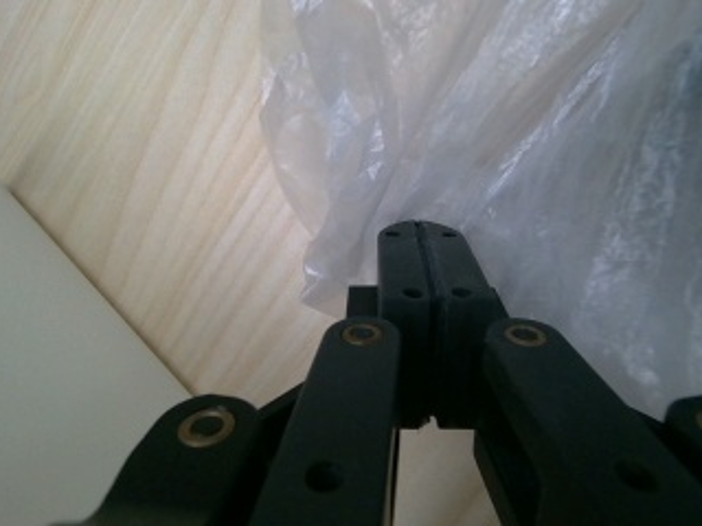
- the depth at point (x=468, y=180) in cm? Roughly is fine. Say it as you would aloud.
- ten centimetres
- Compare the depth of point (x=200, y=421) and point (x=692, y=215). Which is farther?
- point (x=692, y=215)
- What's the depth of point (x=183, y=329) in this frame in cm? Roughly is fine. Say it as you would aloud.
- fourteen centimetres
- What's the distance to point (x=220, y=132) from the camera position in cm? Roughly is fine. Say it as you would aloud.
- fourteen centimetres
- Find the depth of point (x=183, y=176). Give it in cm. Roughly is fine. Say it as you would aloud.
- fifteen centimetres
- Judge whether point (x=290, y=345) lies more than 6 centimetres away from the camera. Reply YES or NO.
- YES
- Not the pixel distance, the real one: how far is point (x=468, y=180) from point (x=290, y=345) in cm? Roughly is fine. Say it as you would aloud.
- six centimetres
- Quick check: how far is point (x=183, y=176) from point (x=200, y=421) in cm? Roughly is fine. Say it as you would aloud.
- ten centimetres
